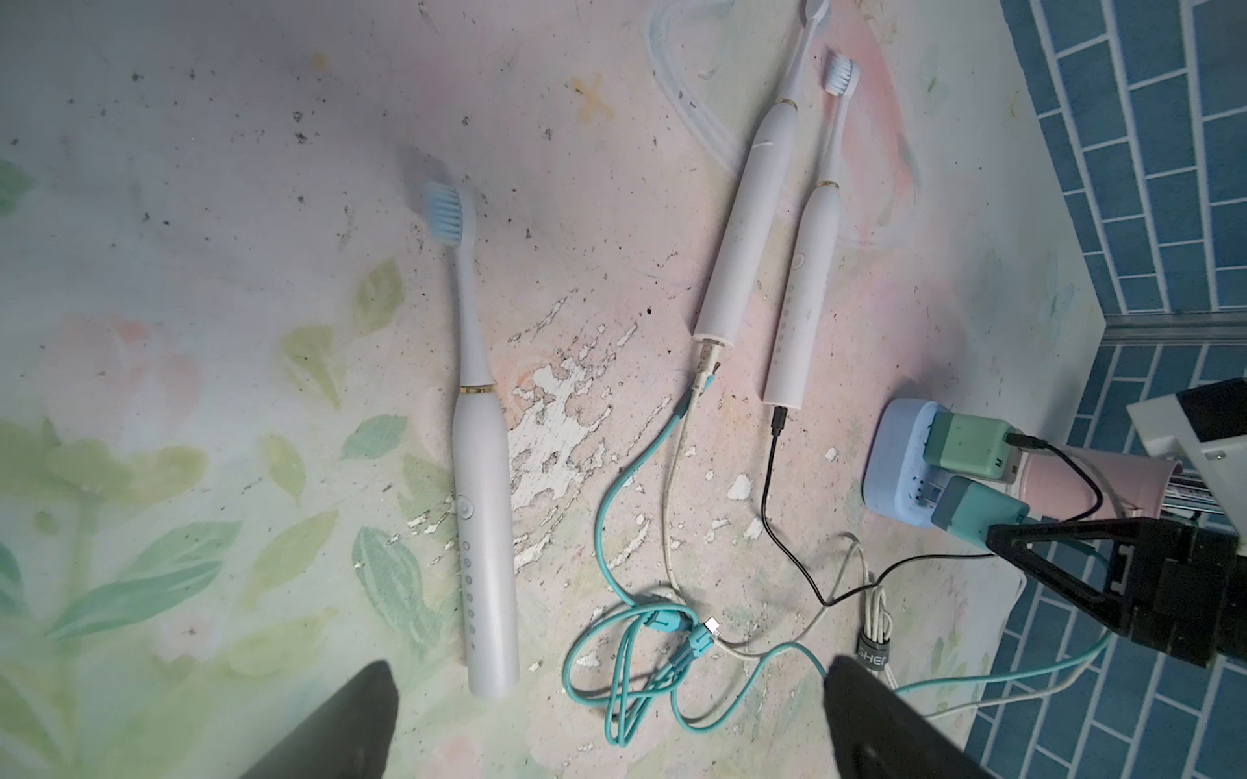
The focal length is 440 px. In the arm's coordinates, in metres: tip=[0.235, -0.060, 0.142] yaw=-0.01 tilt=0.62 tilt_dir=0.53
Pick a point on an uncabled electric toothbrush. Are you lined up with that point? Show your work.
Uncabled electric toothbrush: at (482, 541)
Spot straight below the gripper: (473, 503)
Error right in the image ≈ 0.003 m
Error up in the image ≈ -0.017 m
Image right, in the arm's axes = (cos(yaw), sin(yaw)) = (cos(-0.01), sin(-0.01)) = (1.000, -0.010)
Image up, in the arm's axes = (-sin(yaw), cos(yaw)) = (0.010, 1.000)
Move = error right · image right + error up · image up = 0.003 · (1.000, -0.010) + (-0.017) · (0.010, 1.000) = (0.003, -0.017) m
New position = tip + move = (0.235, -0.060) + (0.003, -0.017) = (0.238, -0.077) m
Length of the move = √(0.003² + (-0.017)²) = 0.017 m
Lined up (within 0.02 m)? 0.017 < 0.02, so yes
